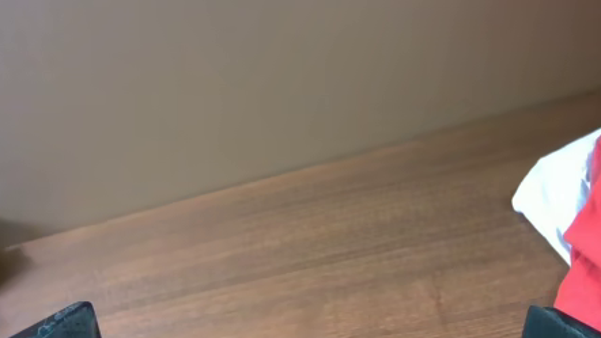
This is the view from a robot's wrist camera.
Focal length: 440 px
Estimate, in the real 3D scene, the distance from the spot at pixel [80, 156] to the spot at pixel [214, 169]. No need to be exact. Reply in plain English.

The real-world distance between the spot at pixel [80, 156] and the spot at pixel [214, 169] is approximately 0.18 meters.

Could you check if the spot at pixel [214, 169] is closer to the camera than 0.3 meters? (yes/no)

no

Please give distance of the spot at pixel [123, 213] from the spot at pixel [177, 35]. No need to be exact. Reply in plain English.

A string stretched from the spot at pixel [123, 213] to the spot at pixel [177, 35] would measure 0.29 meters.

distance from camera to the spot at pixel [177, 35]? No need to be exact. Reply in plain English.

The distance from the camera to the spot at pixel [177, 35] is 0.55 meters.

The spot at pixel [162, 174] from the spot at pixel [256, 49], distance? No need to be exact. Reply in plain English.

distance from the spot at pixel [162, 174] to the spot at pixel [256, 49] is roughly 0.23 meters

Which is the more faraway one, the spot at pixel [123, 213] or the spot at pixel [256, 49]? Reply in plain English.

Of the spot at pixel [123, 213] and the spot at pixel [256, 49], the more distant from the viewpoint is the spot at pixel [123, 213].

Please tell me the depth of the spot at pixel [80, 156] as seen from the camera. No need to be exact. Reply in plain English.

The spot at pixel [80, 156] appears at a camera distance of 0.63 meters.

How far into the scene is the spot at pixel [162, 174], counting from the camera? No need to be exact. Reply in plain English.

The spot at pixel [162, 174] lies at roughly 0.64 meters from the camera.

